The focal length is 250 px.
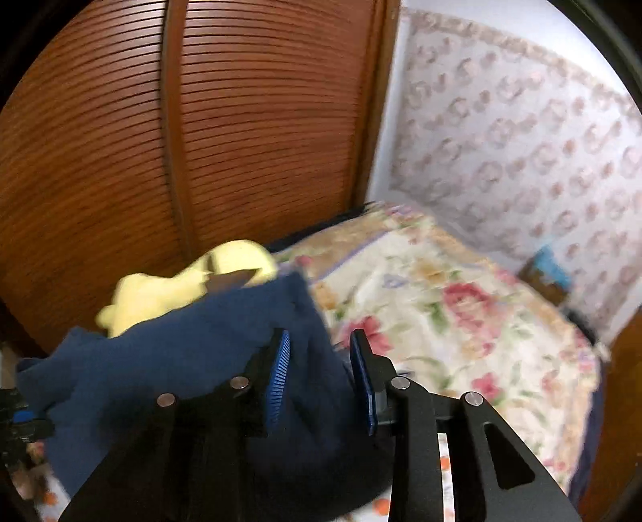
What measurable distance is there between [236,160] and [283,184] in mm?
205

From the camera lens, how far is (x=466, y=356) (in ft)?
1.63

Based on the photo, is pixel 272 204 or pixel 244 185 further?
pixel 272 204

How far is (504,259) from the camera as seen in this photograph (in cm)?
120.6

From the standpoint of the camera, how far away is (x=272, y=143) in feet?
2.17

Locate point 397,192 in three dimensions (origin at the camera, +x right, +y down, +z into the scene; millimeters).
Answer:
(548, -573, 1627)

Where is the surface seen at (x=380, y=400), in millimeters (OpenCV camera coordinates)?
(21, 43, 74)

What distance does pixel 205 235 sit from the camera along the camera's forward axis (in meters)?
0.68

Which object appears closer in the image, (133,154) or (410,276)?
(133,154)

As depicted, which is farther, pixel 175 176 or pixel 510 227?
pixel 510 227

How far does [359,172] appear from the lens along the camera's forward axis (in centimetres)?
120.2

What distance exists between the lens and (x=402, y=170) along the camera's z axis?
152.3 cm

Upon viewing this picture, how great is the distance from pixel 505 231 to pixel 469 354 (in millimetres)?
1071

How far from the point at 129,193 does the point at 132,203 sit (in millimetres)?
29

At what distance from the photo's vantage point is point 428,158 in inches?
52.93

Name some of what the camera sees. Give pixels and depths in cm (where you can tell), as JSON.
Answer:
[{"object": "garment", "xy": [192, 361]}, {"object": "floral quilt", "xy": [461, 313], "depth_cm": 60.2}]

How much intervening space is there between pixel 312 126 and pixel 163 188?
50.4 centimetres

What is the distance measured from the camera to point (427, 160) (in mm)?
1354
